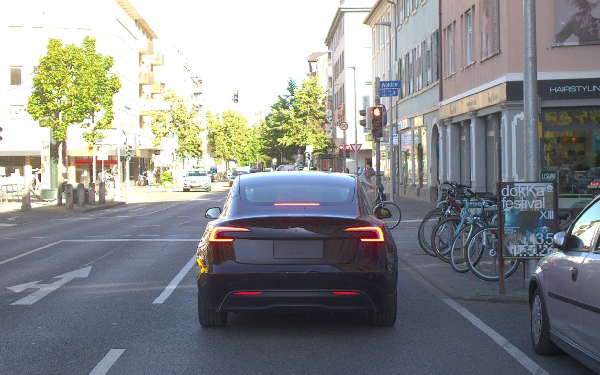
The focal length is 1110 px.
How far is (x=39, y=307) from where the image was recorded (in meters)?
12.1

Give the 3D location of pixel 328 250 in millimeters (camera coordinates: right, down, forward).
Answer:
(247, 537, 9550)

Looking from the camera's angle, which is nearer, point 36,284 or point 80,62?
point 36,284

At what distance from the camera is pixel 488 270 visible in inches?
601

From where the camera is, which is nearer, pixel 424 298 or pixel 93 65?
pixel 424 298

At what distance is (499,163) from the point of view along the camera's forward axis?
3628 cm

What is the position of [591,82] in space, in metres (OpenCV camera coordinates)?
(7.99, -2.87, 30.46)

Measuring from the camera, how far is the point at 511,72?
106ft

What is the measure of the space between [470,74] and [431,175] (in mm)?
13908

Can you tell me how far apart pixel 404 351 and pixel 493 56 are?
2661cm

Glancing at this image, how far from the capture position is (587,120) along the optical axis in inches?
1427

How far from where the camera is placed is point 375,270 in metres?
9.55

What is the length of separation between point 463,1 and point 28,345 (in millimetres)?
33293

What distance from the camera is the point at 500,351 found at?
9.14 meters

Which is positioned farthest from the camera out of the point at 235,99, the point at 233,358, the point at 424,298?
the point at 235,99

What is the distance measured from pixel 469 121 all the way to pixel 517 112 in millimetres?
9555

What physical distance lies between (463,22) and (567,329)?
33.4 meters

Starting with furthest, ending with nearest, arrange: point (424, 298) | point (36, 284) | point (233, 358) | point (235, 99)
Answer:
point (235, 99) > point (36, 284) > point (424, 298) > point (233, 358)

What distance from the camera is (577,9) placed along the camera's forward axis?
101ft

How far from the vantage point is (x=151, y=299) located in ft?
41.5

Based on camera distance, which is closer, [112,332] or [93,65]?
[112,332]

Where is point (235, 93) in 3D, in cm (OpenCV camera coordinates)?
(-398, -577, 6840)

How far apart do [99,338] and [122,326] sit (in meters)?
0.74
